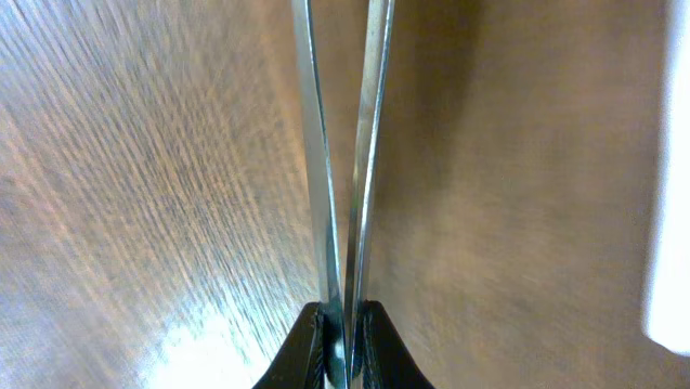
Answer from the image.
### Distance of the spot at pixel (92, 316) from camera < 5.8 centimetres? True or false?
false

### whats closer to the camera the spot at pixel (100, 56) or the spot at pixel (212, 350)
Answer in a sentence.
The nearer to the camera, of the spot at pixel (100, 56) and the spot at pixel (212, 350), is the spot at pixel (100, 56).

### distance from camera to the spot at pixel (450, 204)? Roughly is fine. Answer in a sentence.
The range from the camera to the spot at pixel (450, 204) is 11 centimetres.

### Could you check if the spot at pixel (353, 90) is closer to the camera than 8 centimetres? True or false?
false

### Compute the depth of the spot at pixel (113, 268) in camera coordinates. Roughly is fine. Answer in a sentence.
The range from the camera to the spot at pixel (113, 268) is 11 centimetres.

### Tell me the distance from the viewpoint to the spot at pixel (198, 168). Roughly is fine. Answer in a sentence.
From the viewpoint of this photo, the spot at pixel (198, 168) is 10 centimetres away.

